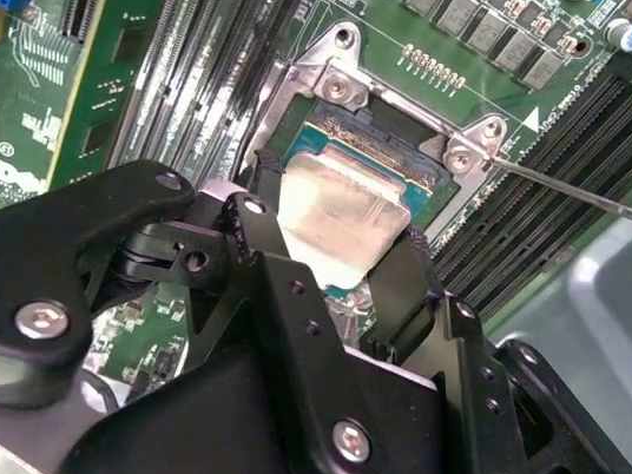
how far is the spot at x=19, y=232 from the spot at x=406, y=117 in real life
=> 114 mm
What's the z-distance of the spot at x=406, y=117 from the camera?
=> 148 mm
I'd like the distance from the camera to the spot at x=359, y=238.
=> 149 mm
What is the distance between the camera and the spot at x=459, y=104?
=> 148 mm
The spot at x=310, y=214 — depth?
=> 144 mm
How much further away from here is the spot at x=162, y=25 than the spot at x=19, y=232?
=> 64 mm
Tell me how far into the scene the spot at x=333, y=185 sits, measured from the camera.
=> 139 mm
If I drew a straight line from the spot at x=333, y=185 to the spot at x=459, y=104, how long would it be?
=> 49 mm
